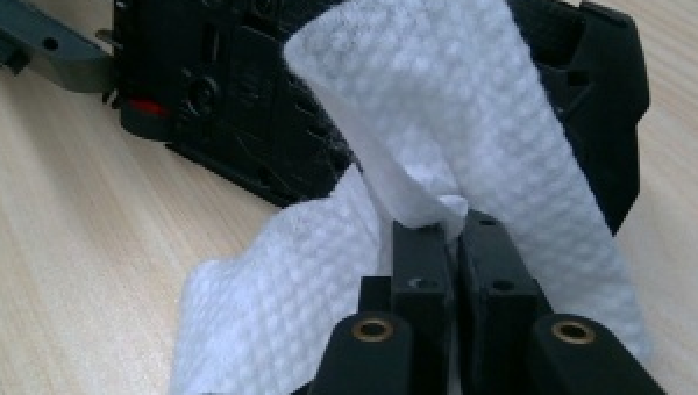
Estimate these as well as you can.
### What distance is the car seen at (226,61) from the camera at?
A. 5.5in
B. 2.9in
A

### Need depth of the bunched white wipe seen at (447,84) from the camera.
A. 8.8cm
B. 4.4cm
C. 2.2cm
A

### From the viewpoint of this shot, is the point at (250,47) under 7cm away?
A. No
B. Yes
A

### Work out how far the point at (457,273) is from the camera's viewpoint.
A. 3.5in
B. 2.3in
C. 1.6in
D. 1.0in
A

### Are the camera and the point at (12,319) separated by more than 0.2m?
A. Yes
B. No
B

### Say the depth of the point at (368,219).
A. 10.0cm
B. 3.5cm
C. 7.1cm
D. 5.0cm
A

